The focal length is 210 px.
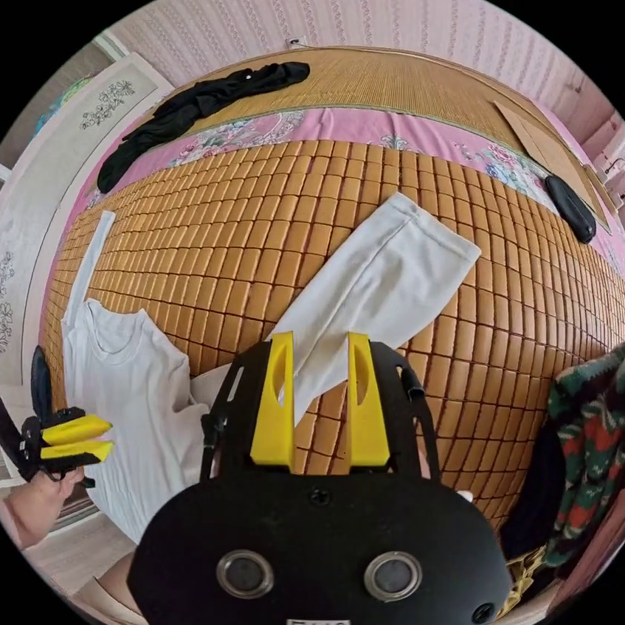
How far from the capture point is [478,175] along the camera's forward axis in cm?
20.9

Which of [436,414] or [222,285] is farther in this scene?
[222,285]

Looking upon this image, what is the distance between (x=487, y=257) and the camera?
7.35 inches

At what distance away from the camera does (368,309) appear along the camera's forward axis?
0.196 m

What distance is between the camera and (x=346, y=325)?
196 millimetres

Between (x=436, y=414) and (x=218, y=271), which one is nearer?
(x=436, y=414)

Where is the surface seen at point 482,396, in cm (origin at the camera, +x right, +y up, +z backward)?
(18.0, -8.5, -16.0)

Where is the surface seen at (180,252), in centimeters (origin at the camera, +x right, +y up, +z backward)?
(-19.2, 9.0, -26.2)

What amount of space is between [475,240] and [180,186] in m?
0.473

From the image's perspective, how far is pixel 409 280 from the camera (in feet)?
0.643

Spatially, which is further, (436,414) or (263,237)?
(263,237)

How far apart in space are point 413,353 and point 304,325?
0.112 metres

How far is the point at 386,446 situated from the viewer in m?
0.056

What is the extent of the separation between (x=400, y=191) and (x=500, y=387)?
259mm

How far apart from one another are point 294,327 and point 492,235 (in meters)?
0.268

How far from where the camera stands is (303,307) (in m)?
0.207

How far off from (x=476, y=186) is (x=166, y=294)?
46.5cm

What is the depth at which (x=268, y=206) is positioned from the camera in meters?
0.248

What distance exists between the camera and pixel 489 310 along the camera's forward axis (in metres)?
0.175

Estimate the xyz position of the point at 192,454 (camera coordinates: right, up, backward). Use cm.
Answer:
(-15.1, -17.0, -19.2)

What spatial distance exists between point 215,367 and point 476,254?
32.5 centimetres
